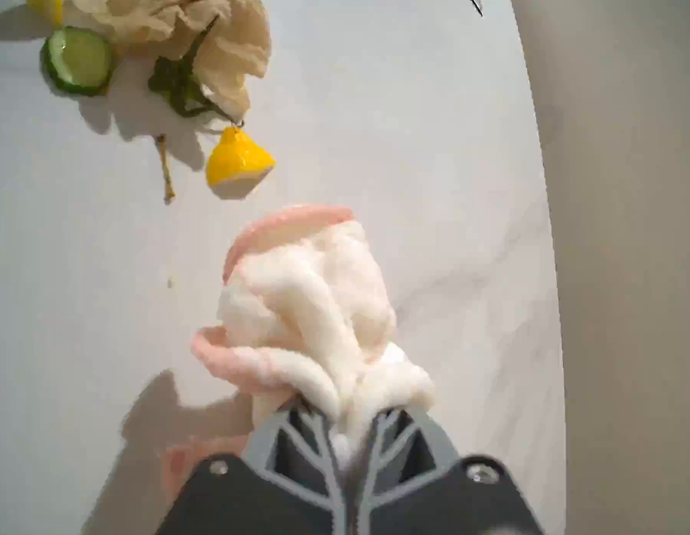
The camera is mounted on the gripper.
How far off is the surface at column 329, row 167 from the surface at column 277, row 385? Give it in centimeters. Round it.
17
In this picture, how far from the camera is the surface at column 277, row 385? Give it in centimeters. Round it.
9
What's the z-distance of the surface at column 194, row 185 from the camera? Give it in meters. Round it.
0.16
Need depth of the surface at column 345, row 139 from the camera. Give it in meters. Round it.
0.25
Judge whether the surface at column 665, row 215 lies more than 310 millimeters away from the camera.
yes
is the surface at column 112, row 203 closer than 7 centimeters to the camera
no
